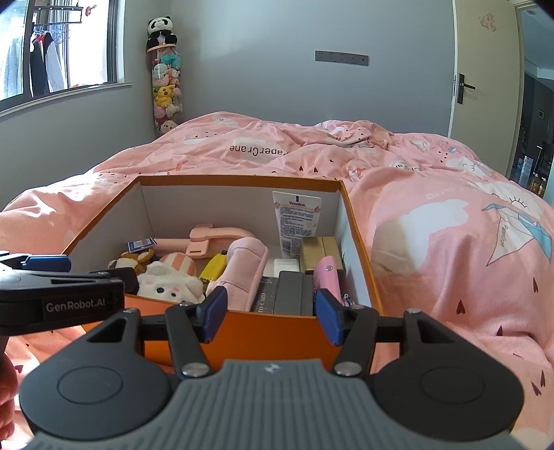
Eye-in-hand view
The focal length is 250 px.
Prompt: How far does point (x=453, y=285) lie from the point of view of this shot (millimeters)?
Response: 197 millimeters

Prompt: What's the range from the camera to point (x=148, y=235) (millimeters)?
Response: 389 millimeters

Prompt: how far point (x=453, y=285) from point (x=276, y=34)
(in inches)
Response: 88.5 inches

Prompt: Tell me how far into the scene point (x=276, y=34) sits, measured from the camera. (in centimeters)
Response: 167.1 centimeters

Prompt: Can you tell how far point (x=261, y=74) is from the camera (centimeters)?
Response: 188.8 centimeters

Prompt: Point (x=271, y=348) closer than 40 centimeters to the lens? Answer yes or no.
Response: Yes

